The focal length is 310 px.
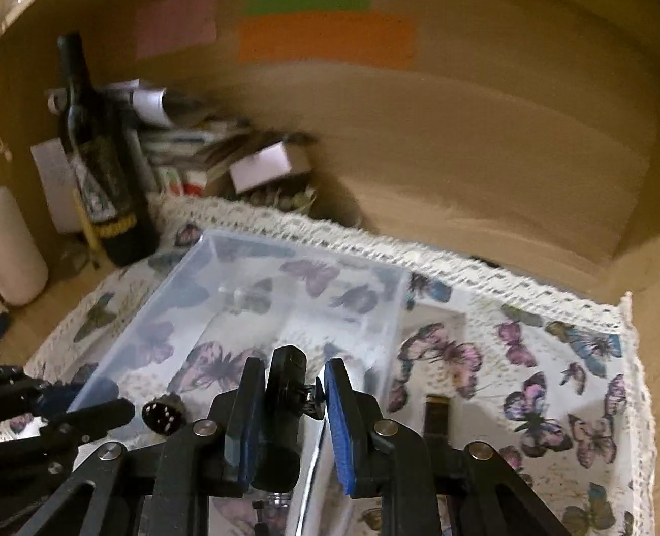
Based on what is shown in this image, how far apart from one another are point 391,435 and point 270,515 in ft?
0.457

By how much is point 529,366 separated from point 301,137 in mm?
344

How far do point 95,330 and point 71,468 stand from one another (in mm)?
196

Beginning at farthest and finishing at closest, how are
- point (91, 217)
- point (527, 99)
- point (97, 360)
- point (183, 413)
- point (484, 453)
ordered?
point (91, 217)
point (527, 99)
point (97, 360)
point (183, 413)
point (484, 453)

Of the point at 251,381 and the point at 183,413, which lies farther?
the point at 183,413

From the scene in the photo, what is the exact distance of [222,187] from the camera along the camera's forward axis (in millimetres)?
341

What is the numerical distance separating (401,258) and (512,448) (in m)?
0.214

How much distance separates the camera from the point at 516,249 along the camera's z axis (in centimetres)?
35.4

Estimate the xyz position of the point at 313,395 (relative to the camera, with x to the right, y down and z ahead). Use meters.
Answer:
(-0.006, 0.050, 0.117)

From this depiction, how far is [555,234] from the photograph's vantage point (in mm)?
321

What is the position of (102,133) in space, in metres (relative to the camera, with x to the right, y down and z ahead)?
(-0.223, -0.144, 0.235)

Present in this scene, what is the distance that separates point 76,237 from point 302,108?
386mm

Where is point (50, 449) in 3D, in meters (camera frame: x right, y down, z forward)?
(-0.124, 0.080, 0.080)

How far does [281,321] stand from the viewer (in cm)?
26.8

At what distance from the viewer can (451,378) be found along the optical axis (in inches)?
9.18

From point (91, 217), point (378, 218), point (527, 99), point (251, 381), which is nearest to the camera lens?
point (251, 381)

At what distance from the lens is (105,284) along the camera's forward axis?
29.6cm

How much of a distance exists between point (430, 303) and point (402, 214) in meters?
0.137

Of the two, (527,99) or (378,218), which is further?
(378,218)

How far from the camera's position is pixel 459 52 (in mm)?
247

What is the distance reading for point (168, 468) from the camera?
0.177 ft

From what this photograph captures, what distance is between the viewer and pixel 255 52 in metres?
0.307

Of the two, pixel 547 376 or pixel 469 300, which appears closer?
pixel 547 376
